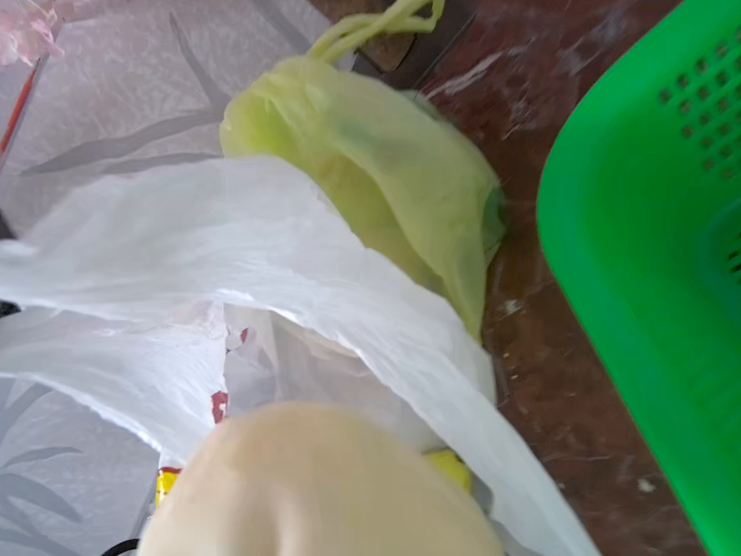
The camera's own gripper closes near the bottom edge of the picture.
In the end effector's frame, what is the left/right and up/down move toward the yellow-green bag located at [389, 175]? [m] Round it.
0.04m to the right, 0.03m up.
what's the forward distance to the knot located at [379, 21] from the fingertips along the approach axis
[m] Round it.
0.29m.
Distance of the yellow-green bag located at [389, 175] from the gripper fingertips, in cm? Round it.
22cm.
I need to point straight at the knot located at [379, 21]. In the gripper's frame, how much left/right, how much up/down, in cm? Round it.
4cm to the right, 11cm up.
